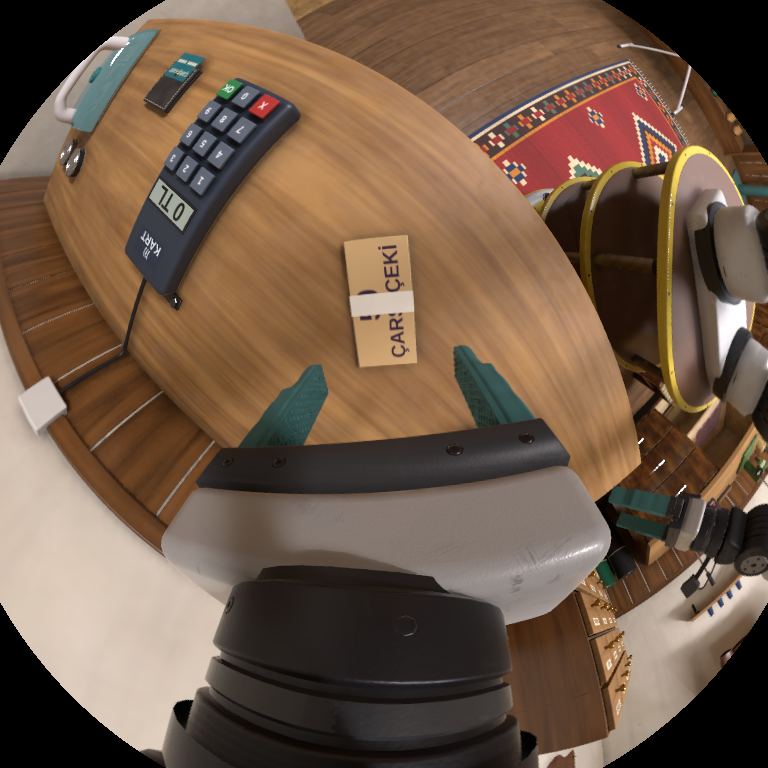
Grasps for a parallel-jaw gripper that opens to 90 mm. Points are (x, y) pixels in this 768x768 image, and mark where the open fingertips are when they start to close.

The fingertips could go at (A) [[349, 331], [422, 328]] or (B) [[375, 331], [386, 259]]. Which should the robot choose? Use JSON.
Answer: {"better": "A", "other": "too_narrow"}

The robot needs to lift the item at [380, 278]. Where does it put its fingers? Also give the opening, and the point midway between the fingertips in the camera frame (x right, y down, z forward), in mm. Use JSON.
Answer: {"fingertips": [[343, 307], [420, 300]], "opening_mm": 90, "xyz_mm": [-3, -92, 296]}

